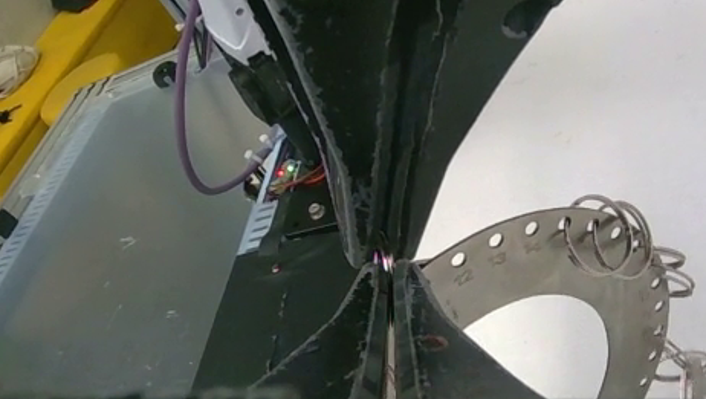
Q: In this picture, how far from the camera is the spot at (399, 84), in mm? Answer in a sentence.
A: The camera sees the spot at (399, 84) at a depth of 110 mm.
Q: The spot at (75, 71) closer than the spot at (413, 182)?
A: nope
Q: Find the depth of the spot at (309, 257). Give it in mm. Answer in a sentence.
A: The distance from the camera to the spot at (309, 257) comes out to 509 mm.
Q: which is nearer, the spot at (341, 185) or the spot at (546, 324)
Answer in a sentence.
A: Between the spot at (341, 185) and the spot at (546, 324), the one that comes first in depth is the spot at (341, 185).
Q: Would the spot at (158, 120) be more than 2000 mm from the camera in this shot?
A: nope
